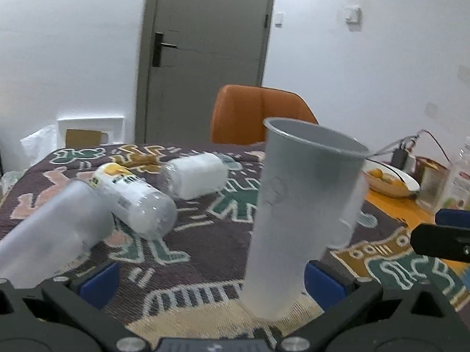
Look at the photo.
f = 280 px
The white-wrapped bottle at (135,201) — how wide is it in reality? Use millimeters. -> 57mm
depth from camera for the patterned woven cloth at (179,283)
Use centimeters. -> 28.6cm
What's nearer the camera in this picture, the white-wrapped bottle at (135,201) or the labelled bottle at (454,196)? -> the white-wrapped bottle
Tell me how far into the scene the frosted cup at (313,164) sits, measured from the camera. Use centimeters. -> 17.0cm
